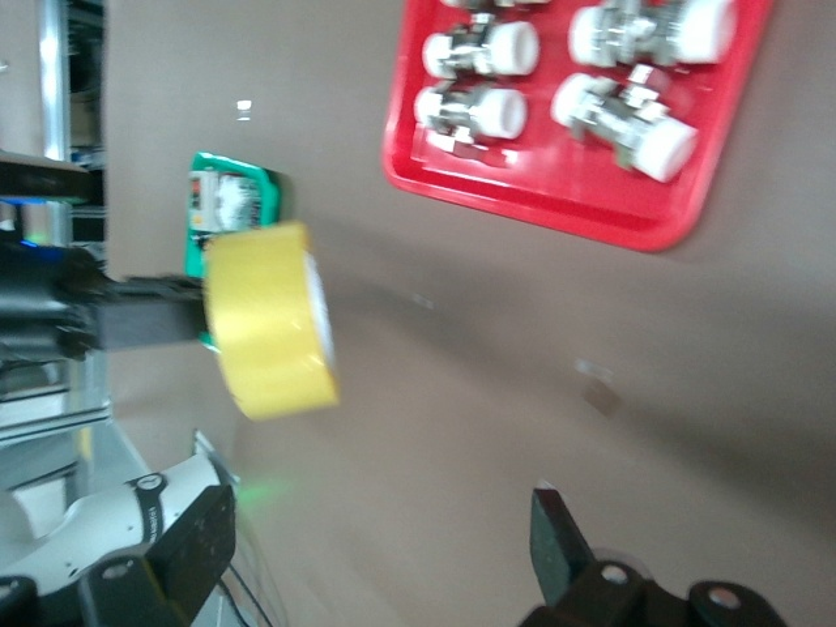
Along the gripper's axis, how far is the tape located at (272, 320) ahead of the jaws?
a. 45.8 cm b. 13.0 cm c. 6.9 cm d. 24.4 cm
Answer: b
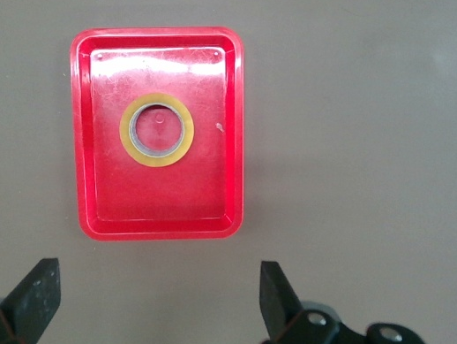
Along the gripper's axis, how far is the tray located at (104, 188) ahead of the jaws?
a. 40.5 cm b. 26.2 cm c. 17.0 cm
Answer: a
